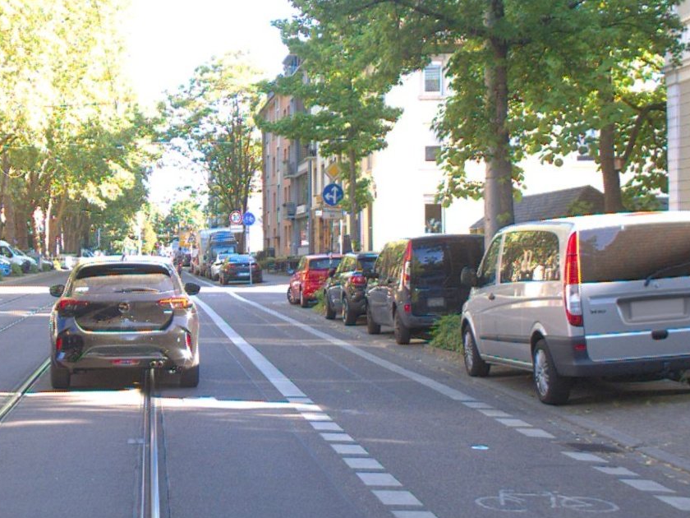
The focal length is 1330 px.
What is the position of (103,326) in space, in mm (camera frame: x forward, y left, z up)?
(14078, 2588, -685)

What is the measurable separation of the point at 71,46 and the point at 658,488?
57.3 meters

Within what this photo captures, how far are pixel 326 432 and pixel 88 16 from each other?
175 feet

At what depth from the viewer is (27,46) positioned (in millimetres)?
58200

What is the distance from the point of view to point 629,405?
13694 mm

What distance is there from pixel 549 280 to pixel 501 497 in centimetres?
555

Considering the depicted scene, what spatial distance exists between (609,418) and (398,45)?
8291 millimetres

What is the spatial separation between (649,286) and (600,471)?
4.08 meters

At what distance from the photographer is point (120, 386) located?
48.6ft

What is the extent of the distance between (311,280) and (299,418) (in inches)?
995

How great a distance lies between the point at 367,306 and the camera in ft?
87.6

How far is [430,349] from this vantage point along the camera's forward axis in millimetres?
21393

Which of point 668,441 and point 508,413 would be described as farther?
point 508,413

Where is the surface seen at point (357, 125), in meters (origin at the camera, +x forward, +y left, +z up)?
(35.14, -0.32, 3.35)

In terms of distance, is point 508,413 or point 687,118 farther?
point 687,118

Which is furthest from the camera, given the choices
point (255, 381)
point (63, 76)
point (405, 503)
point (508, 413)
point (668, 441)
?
point (63, 76)

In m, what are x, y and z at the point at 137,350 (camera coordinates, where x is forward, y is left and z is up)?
(14.10, 2.22, -0.94)

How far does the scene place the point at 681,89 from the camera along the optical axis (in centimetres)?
2854

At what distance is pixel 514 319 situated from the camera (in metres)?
15.6

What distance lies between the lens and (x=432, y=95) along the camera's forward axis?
59356 mm

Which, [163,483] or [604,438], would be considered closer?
[163,483]

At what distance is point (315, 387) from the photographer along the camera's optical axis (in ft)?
50.0

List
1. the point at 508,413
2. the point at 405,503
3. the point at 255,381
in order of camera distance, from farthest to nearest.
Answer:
the point at 255,381, the point at 508,413, the point at 405,503
